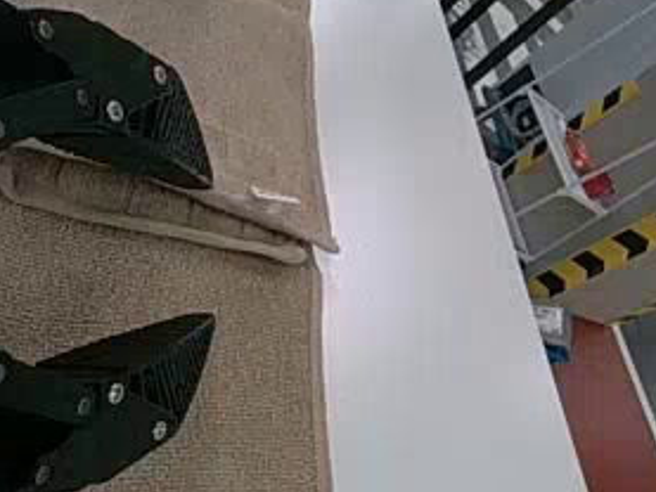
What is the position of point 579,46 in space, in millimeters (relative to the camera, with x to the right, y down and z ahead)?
(1186, -949, 2296)

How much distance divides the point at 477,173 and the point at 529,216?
191.5cm

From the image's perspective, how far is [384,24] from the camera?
0.56m

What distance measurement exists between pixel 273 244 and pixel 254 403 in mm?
91

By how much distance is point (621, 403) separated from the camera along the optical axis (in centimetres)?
233.3

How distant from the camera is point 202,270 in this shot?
0.27 m

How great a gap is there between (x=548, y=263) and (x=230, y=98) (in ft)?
6.90

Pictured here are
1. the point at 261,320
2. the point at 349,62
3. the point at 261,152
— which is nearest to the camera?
the point at 261,320

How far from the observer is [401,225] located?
40.1 cm

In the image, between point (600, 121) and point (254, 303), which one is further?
point (600, 121)

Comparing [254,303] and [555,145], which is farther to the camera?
[555,145]

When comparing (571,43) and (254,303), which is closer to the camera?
(254,303)

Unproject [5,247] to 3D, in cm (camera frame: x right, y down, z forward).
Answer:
(-12.9, 0.1, 22.5)

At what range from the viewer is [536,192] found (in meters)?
2.31

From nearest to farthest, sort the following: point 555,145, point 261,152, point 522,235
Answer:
point 261,152 → point 555,145 → point 522,235

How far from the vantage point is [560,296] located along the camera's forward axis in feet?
7.32

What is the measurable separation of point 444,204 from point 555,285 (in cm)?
193.2

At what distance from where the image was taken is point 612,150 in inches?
81.20

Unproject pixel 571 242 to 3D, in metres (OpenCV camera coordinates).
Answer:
(1.044, -0.015, 2.087)

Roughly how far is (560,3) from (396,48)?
174.3 cm

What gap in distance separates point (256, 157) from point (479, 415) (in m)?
0.23

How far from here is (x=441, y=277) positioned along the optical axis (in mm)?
398

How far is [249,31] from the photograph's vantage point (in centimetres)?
38.3
